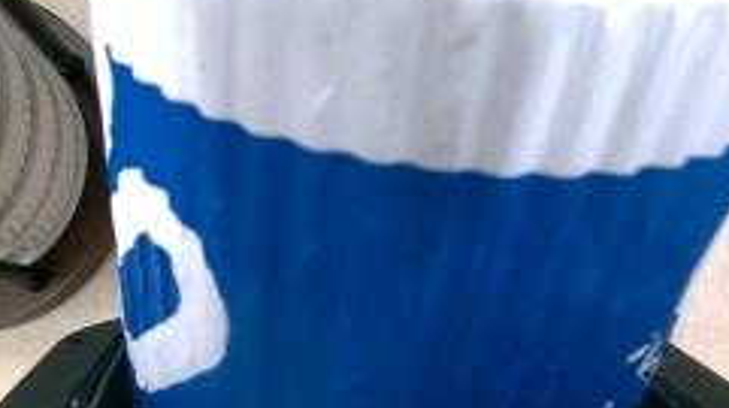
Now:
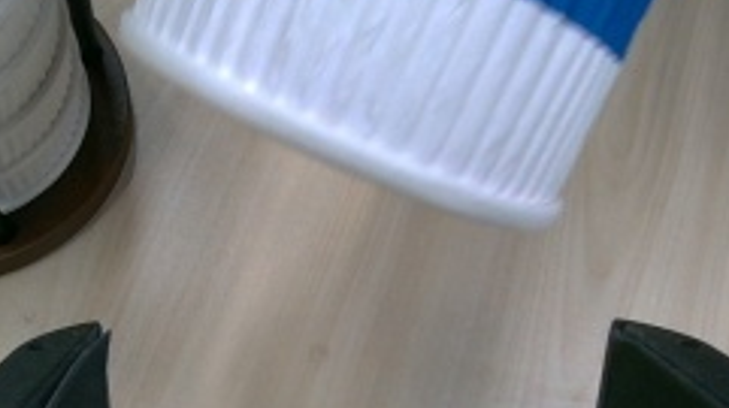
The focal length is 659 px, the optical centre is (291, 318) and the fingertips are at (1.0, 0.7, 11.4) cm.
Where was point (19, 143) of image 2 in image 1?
[27, 209]
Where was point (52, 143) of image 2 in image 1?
[57, 193]
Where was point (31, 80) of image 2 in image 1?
[16, 158]
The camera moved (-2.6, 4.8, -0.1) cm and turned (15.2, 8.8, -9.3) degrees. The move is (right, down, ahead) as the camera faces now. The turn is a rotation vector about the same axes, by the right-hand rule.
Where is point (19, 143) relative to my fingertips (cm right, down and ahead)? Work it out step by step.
Match in image 1: (27, 209)
Lens distortion: small
Without the rotation = (27, 209) rotated by (-15.2, -8.8, 9.3) degrees = (-85, 331)
Shift in y = 331 - 143 = 188 px
Pixels from centre = 331 - 318 = 13 px
Depth = (focal length × move down - pixels from centre × move ahead) / shift = (659 × 4.8 - 13 × (-0.1)) / 188 = (3163.2 - (-1.3)) / 188 = 3164.5 / 188 = 16.8 cm
Right of the camera = (x - centre x) × depth / focal length = (19 - 291) × 16.8 / 659 = -6.9 cm
Down from the camera = (y - centre y) × depth / focal length = (143 - 318) × 16.8 / 659 = -4.5 cm
From the fingertips = (right, down, depth) - fingertips = (-6.9, -4.5, 16.8) - (1.0, 0.7, 11.4) = (-7.9, -5.2, 5.4) cm
If I closed now, would that point be between the fingertips? no
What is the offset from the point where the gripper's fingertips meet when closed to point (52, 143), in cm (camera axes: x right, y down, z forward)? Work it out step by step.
Match in image 1: (57, 193)
Lens distortion: small
Without the rotation = (57, 193) rotated by (-15.2, -8.8, 9.3) degrees = (-47, 320)
Shift in y = 320 - 143 = 177 px
Pixels from centre = 320 - 318 = 2 px
Depth = (focal length × move down - pixels from centre × move ahead) / shift = (659 × 4.8 - 2 × (-0.1)) / 177 = (3163.2 - (-0.2)) / 177 = 3163.4 / 177 = 17.9 cm
Right of the camera = (x - centre x) × depth / focal length = (52 - 291) × 17.9 / 659 = -6.5 cm
Down from the camera = (y - centre y) × depth / focal length = (143 - 318) × 17.9 / 659 = -4.8 cm
From the fingertips = (right, down, depth) - fingertips = (-6.5, -4.8, 17.9) - (1.0, 0.7, 11.4) = (-7.5, -5.5, 6.5) cm
If I closed now, would that point be between the fingertips? no
